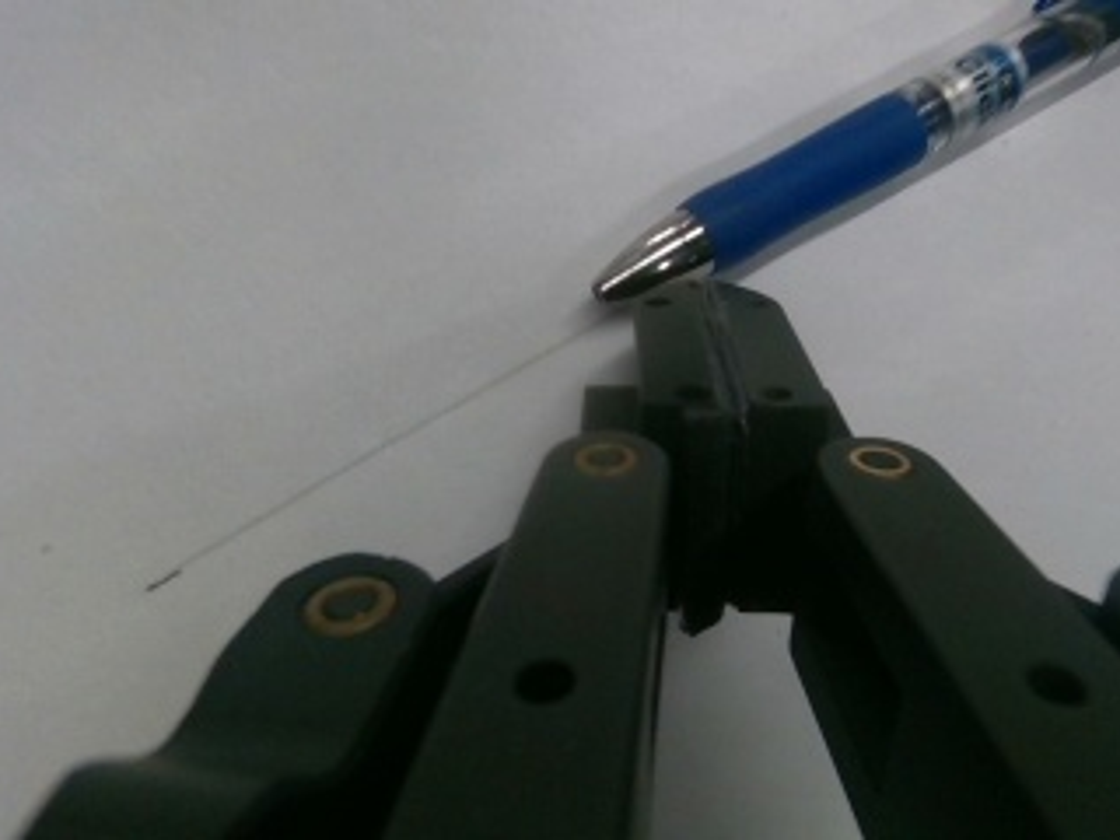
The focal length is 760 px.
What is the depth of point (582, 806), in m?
0.04
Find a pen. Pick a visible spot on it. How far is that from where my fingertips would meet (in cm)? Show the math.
Where the fingertips would meet: at (681, 387), depth ≈ 10.8 cm
Pen: at (932, 113), depth ≈ 11.1 cm
Forward = object depth − fingertip depth = 11.1 − 10.8 = 0.3 cm
Right of the fingertips ≈ 3.7 cm
Down from the fingertips ≈ -4.0 cm
Straight-line distance = √(forward² + right² + down²) = √(0.3² + 3.7² + (-4.0)²) = 5.5 cm
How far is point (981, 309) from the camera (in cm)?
12.1
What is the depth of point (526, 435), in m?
0.10
